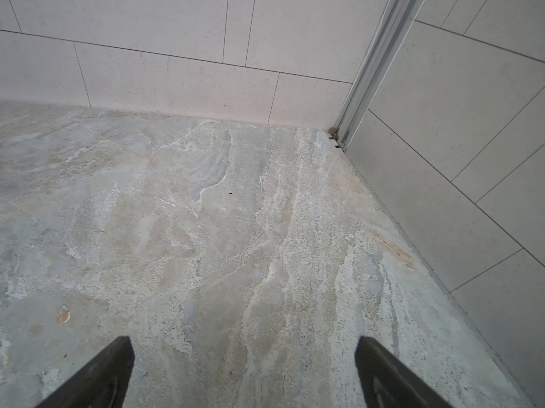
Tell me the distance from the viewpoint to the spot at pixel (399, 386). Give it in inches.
Close to 2.7 in.

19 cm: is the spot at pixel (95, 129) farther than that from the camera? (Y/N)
Y

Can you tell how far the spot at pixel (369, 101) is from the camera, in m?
The depth is 0.453 m.

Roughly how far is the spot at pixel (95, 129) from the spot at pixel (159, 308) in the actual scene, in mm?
Just about 270 mm.

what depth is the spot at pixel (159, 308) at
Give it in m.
Estimated at 0.161 m.

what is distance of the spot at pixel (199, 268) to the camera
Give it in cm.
I'd say 19.4 cm.

